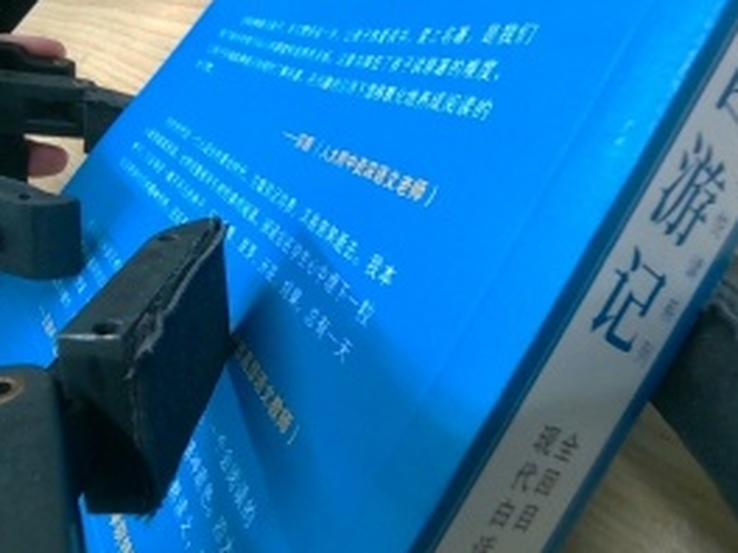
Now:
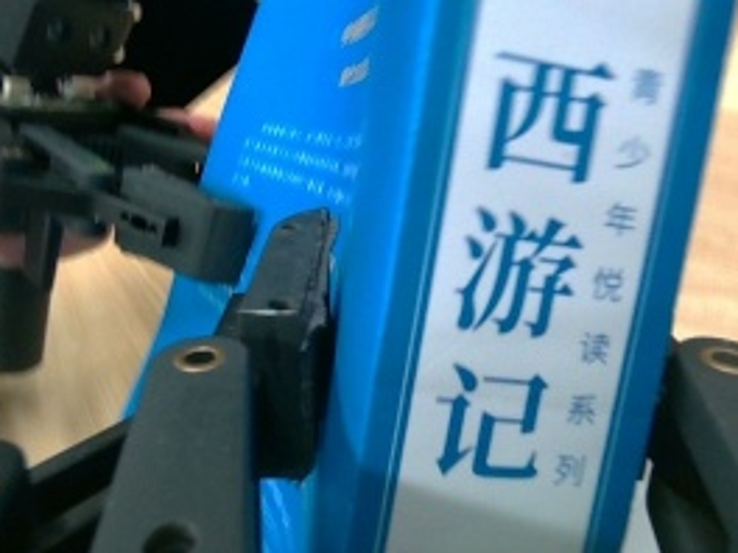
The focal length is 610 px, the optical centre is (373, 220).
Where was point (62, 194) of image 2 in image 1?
moved
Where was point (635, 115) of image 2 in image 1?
moved
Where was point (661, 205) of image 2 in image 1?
moved
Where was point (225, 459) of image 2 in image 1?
on the gripper
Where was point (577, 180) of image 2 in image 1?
moved
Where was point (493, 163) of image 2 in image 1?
moved
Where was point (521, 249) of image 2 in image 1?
moved
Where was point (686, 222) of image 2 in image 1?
moved
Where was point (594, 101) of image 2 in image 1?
moved
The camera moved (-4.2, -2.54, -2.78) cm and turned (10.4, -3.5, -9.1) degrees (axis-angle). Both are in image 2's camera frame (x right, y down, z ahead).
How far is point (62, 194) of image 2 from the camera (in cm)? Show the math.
In image 1: it moved, so can't triangulate
Depth by eye ~ 17.2 cm
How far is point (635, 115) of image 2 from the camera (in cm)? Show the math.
In image 1: it moved, so can't triangulate
Depth by eye ~ 6.2 cm
